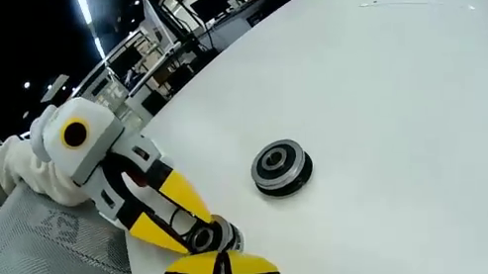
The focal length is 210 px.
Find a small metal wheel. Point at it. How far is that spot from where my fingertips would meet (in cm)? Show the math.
Where the fingertips would meet: at (221, 248), depth ≈ 12.5 cm
Small metal wheel: at (281, 167), depth ≈ 13.6 cm
Forward = object depth − fingertip depth = 13.6 − 12.5 = 1.1 cm
Right of the fingertips ≈ 4.0 cm
Down from the fingertips ≈ -5.2 cm
Total distance = √(forward² + right² + down²) = √(1.1² + 4.0² + (-5.2)²) = 6.7 cm
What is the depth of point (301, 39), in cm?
31.5
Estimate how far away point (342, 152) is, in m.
0.131
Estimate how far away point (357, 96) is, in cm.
15.1
